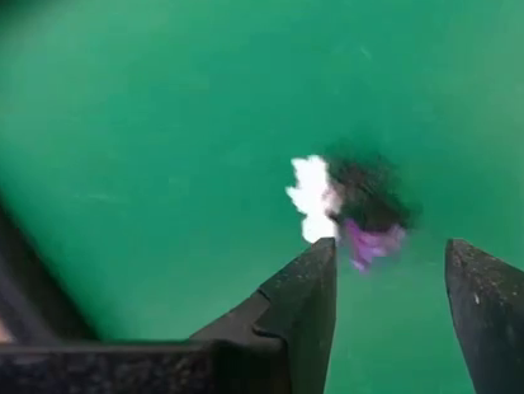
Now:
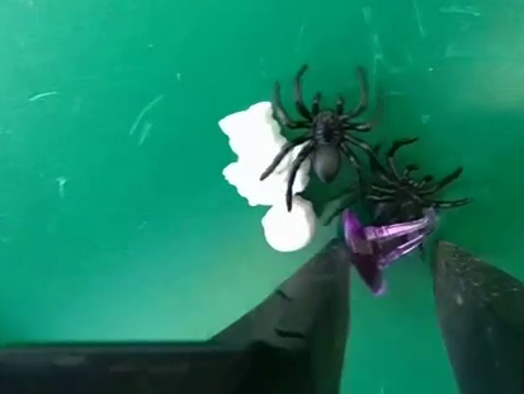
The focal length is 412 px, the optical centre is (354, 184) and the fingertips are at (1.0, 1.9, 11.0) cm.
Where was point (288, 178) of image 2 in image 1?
[330, 199]
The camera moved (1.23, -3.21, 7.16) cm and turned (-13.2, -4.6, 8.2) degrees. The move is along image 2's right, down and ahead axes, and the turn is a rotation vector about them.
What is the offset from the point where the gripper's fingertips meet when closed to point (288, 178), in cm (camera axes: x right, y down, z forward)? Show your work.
Match in image 1: (330, 199)
Lens distortion: small
Corrected for the turn = (330, 199) rotated by (13.2, 4.6, -8.2) degrees = (359, 104)
Shift in y = 104 - 178 = -74 px
Pixels from centre = 104 - 184 = -80 px
Depth = (focal length * move down - pixels from centre * move ahead) / shift = (412 * (-3.21) - (-80) * 7.16) / (-74) = (-1322.52 - (-572.8)) / (-74) = -749.72 / (-74) = 10.1 cm
Right of the camera = (x - centre x) * depth / focal length = (288 - 354) * 10.1 / 412 = -1.6 cm
Down from the camera = (y - centre y) * depth / focal length = (178 - 184) * 10.1 / 412 = -0.1 cm
Offset = (right, down, depth) - fingertips = (-1.6, -0.1, 10.1) - (1.0, 1.9, 11.0) = (-2.6, -2.0, -0.9) cm
Between the fingers? no
